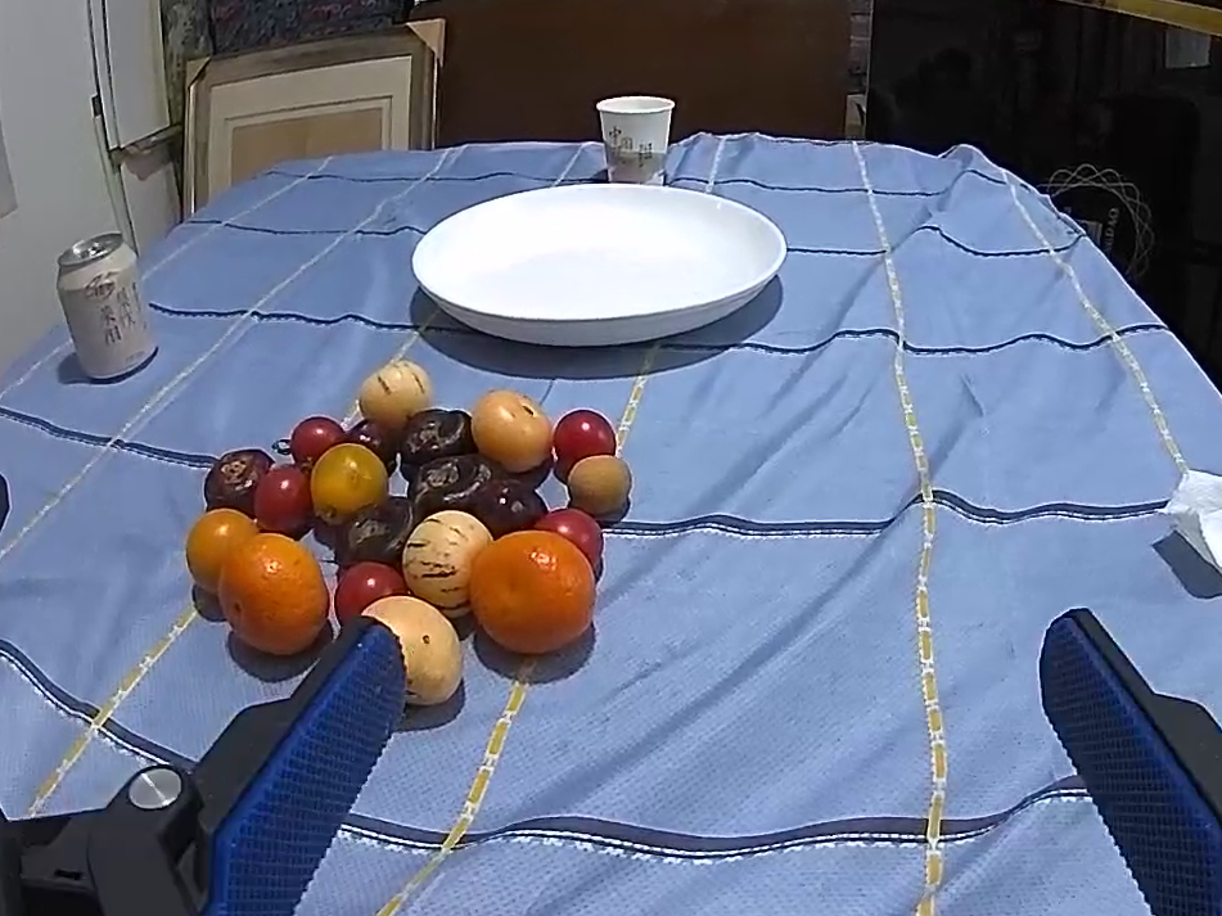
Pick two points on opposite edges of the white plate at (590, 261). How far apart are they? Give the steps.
Real size ≈ 25.0 cm
Opposite edges: (414, 272), (784, 256)
Size in the image = √((784 − 414)² + (272 − 256)²) = 370 px
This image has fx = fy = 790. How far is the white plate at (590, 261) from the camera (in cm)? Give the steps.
Distance = focal length × real size / size in the image = 790 × 25.0 / 370 = 53.4 cm
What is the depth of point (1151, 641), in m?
0.276
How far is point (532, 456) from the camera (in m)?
0.360
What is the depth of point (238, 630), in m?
0.250
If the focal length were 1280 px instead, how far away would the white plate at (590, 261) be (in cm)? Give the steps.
Distance = focal length × real size / size in the image = 1280 × 25.0 / 370 = 86.5 cm
